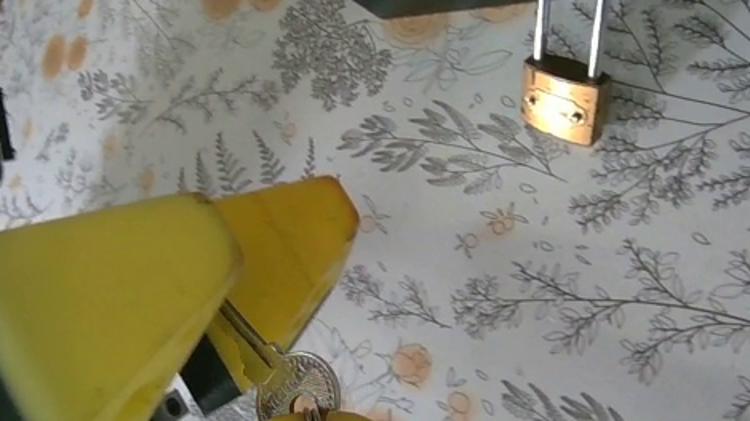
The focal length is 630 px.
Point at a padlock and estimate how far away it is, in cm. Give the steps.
Pixel: (565, 98)
Edges: (534, 32), (603, 39)
Size in the image = sqrt((603 - 534)^2 + (39 - 32)^2) = 69 px
Physical size ≈ 2.4 cm
Distance = focal length * physical size / size in the image = 630 * 2.4 / 69 = 21.9 cm
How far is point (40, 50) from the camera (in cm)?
54.6
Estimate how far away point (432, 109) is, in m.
0.274
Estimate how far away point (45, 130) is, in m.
0.517
